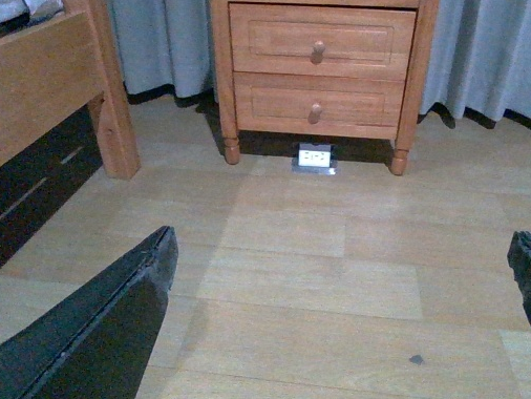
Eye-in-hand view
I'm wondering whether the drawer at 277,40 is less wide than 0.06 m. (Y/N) N
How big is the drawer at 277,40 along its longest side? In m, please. 0.367 m
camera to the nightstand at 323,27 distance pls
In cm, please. 84.8 cm
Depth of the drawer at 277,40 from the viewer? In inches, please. 34.2 in
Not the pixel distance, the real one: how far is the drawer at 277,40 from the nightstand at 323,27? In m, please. 0.099 m
